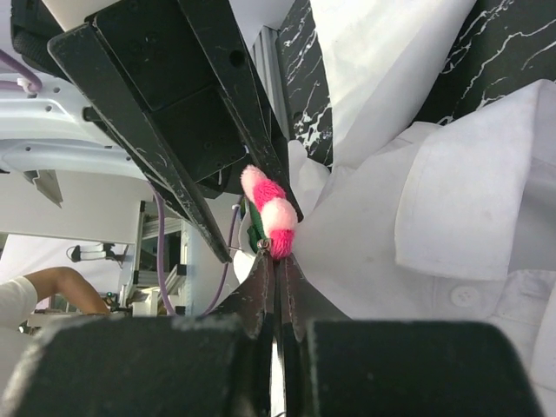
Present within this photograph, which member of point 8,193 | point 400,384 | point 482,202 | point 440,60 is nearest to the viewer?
point 400,384

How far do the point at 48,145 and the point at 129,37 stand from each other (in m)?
0.308

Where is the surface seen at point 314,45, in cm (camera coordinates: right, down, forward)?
(4.3, -22.0, 44.6)

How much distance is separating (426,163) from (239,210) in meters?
0.421

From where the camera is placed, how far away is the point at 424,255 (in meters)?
0.199

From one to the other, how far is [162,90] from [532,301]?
222 millimetres

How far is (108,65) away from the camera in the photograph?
149 mm

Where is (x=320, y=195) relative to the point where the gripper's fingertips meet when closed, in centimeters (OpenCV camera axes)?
(4.0, -3.5, 18.7)

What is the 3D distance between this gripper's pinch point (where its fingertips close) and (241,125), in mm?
65

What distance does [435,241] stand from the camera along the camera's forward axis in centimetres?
19.6

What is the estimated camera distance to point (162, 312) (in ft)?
3.408

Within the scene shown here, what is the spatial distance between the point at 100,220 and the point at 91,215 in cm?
6.1

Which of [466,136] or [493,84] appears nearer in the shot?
[466,136]

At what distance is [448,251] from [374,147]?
13.4 centimetres

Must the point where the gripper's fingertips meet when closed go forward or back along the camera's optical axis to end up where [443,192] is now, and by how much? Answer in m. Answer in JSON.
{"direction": "forward", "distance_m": 0.048}

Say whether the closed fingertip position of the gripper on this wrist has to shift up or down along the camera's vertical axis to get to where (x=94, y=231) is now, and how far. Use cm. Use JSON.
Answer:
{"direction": "down", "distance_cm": 10.4}

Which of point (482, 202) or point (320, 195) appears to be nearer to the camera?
point (482, 202)

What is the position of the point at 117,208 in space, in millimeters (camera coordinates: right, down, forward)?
(-1101, -28, 2276)

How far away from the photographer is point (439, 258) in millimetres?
194

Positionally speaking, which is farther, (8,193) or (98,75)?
(8,193)

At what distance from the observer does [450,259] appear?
0.190 meters

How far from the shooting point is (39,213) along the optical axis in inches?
79.99

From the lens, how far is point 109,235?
220.6 centimetres

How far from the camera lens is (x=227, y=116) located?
191 millimetres

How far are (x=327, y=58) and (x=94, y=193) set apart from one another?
2216mm

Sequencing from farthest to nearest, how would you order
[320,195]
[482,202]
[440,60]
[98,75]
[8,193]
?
[8,193] → [320,195] → [440,60] → [482,202] → [98,75]

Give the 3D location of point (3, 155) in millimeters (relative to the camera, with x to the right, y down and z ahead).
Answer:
(-311, -64, 377)
